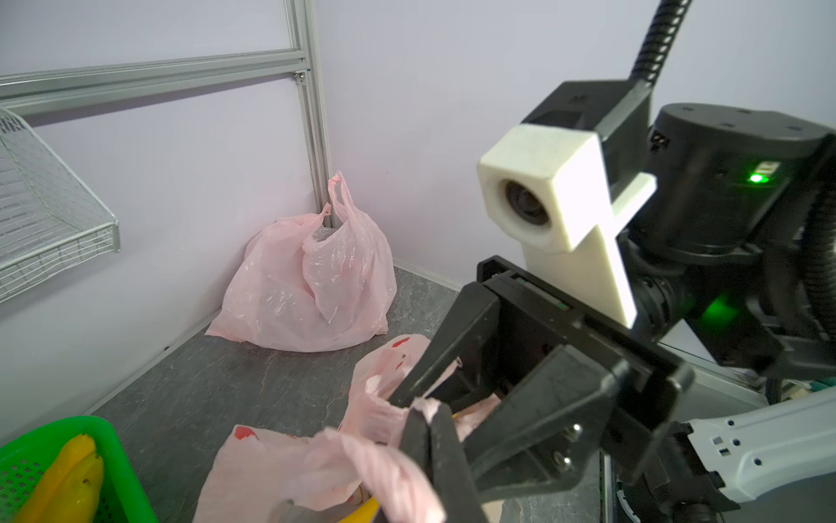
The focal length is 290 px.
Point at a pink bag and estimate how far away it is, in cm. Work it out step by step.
Position in the image: (309, 295)
Endpoints: (246, 340), (384, 235)
Size in the image = √((384 - 246)² + (340 - 235)²) = 173 px
True size ≈ 33.1 cm
Distance = focal length · true size / size in the image = 290 · 33.1 / 173 = 55.5 cm
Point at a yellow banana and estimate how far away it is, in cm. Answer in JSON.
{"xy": [79, 447], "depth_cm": 30.9}
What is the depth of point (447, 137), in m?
0.59
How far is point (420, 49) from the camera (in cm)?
53.3
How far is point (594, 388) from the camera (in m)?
0.10
